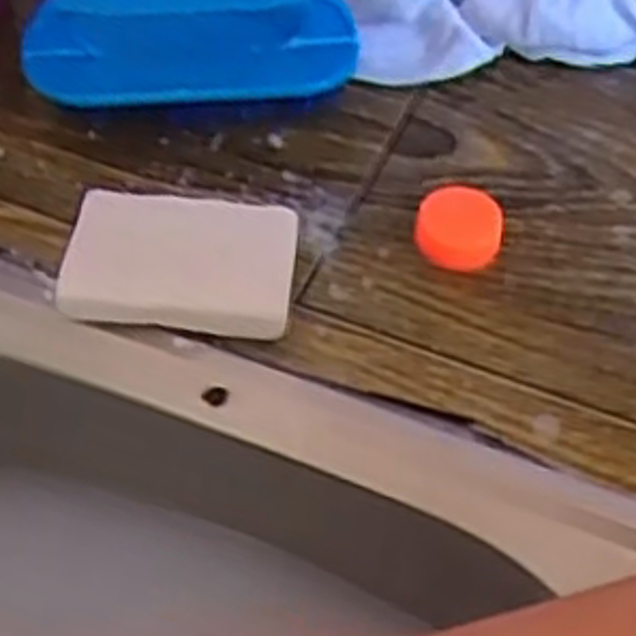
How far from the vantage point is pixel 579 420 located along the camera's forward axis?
0.424m

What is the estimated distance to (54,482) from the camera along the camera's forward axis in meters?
0.470

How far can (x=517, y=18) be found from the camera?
508mm

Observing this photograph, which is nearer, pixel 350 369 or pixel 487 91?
pixel 350 369

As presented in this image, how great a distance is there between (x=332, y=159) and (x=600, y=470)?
167mm

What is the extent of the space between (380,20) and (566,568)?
0.238 meters

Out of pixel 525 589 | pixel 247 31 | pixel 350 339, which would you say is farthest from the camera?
pixel 247 31

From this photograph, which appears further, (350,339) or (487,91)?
(487,91)

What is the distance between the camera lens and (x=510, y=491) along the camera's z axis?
401 millimetres

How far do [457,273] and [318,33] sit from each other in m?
0.113

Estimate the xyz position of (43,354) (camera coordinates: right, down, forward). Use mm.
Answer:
(-96, 13, 435)

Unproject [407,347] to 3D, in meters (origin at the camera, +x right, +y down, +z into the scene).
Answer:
(0.031, 0.011, 0.440)

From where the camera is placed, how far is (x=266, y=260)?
17.36 inches

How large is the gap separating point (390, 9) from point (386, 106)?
3.7cm

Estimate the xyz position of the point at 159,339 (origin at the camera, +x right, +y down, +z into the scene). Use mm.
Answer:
(-55, 7, 432)

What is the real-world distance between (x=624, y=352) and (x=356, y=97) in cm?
15.9

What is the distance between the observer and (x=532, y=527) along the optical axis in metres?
0.393

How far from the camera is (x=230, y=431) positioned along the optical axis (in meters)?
0.420

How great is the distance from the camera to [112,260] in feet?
1.436

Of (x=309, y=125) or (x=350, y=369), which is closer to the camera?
(x=350, y=369)

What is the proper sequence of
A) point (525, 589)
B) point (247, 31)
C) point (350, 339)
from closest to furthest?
point (525, 589)
point (350, 339)
point (247, 31)

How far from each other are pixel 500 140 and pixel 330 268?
0.096 m

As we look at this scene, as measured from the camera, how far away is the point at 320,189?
48.7 cm
